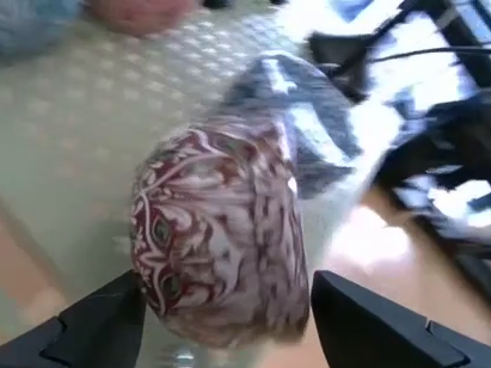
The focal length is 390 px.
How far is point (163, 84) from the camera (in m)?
0.17
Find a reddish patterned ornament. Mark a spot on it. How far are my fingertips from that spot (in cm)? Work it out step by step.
Where the fingertips would meet: at (228, 286), depth: about 11.0 cm
Reddish patterned ornament: at (216, 233), depth: about 8.4 cm
Forward = object depth - fingertip depth = 8.4 - 11.0 = -2.6 cm
Right of the fingertips: about -0.5 cm
Down from the fingertips: about -1.6 cm
Total distance = sqrt(forward^2 + right^2 + down^2) = sqrt((-2.6)^2 + (-0.5)^2 + (-1.6)^2) = 3.1 cm
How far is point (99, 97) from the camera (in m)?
0.14
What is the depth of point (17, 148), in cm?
11.7
